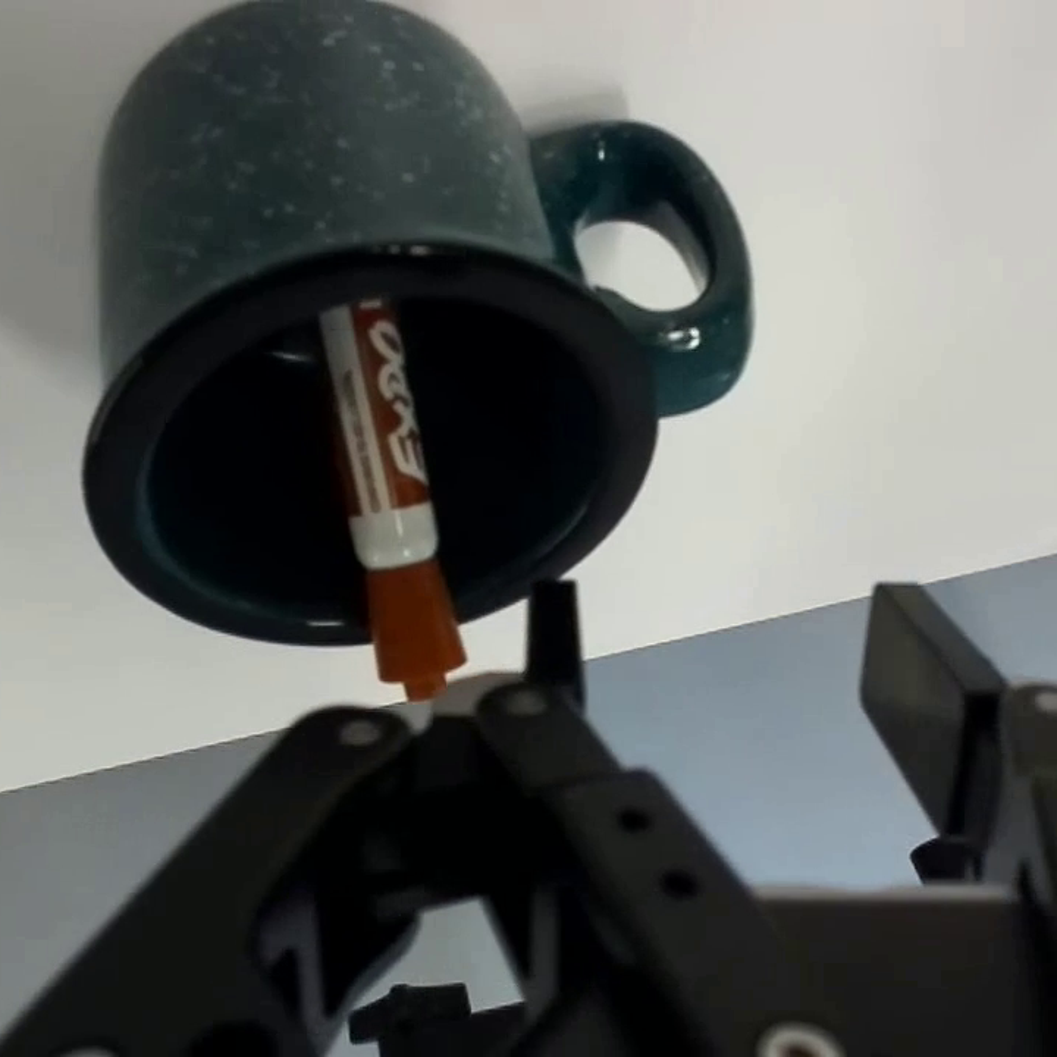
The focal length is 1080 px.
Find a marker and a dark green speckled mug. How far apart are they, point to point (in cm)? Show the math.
Marker: pixel (378, 455), depth ≈ 20.8 cm
Dark green speckled mug: pixel (311, 160), depth ≈ 17.2 cm
Offset across the image ≈ 4.5 cm
Depth offset = 20.8 − 17.2 = 3.6 cm
Total distance = √(offset across the image² + depth offset²) = √(4.5² + 3.6²) = 5.8 cm
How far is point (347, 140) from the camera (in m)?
0.176
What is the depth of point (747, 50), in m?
0.245
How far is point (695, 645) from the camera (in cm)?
120.7
